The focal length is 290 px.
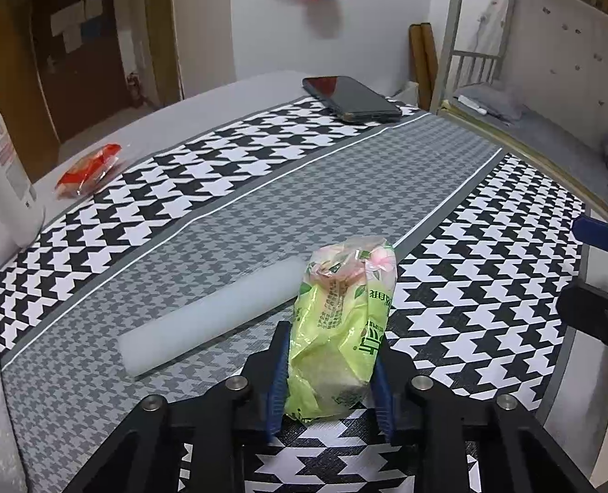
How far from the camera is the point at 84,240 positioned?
182mm

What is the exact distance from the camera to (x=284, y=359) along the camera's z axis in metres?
0.096

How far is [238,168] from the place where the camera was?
0.754ft

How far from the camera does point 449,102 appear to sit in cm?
109.9

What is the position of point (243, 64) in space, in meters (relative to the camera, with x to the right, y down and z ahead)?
(-0.284, -0.812, 1.072)

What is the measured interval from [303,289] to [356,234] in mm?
66

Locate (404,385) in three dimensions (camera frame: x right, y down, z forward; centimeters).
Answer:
(3.0, 4.3, 7.7)

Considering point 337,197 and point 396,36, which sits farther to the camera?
point 396,36

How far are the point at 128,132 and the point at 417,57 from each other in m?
2.117

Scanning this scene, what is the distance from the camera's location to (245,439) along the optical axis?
65mm

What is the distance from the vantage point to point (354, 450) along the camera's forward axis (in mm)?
94

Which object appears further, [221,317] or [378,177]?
[378,177]

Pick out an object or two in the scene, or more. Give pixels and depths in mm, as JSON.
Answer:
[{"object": "grey mattress", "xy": [558, 141], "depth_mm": 978}, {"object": "green packet", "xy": [342, 331], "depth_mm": 99}, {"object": "metal bunk bed", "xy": [452, 24], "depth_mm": 796}]

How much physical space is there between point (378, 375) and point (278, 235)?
11.1cm

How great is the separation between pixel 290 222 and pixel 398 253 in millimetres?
70

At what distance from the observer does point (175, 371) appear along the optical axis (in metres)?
0.119

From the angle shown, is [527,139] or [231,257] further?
[527,139]

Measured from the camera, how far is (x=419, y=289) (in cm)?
14.6
